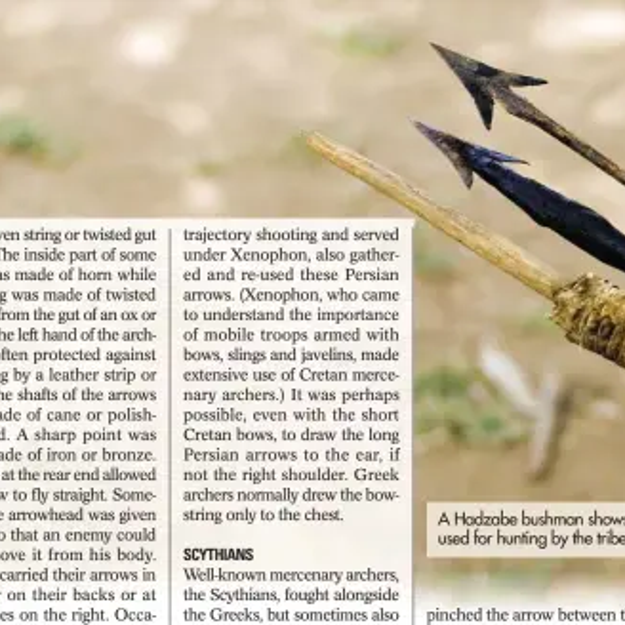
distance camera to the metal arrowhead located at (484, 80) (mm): 487
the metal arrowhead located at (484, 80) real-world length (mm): 34
